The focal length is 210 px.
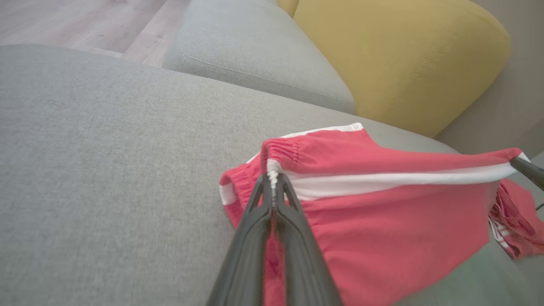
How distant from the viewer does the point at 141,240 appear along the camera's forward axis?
0.149 metres

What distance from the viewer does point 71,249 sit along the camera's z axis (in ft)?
0.429

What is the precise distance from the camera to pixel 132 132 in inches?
8.28

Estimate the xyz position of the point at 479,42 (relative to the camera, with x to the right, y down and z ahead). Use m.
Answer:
(0.519, -0.298, 0.485)

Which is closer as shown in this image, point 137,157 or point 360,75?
point 137,157

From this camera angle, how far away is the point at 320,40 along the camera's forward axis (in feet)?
3.242

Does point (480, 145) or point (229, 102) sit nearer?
point (229, 102)

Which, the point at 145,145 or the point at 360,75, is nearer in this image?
the point at 145,145

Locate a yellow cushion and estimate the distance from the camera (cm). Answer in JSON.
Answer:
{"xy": [403, 63], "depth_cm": 56.9}

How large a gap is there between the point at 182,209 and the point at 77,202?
0.245 feet

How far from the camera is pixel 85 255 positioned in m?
0.132

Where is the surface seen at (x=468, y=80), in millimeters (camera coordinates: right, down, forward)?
(552, -226, 555)

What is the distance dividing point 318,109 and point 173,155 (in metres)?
0.288

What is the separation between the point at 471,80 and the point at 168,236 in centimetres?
80.6

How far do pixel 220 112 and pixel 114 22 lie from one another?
1.425 metres

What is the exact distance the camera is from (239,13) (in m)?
0.747

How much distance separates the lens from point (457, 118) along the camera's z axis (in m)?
0.690

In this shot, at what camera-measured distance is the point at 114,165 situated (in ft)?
0.589
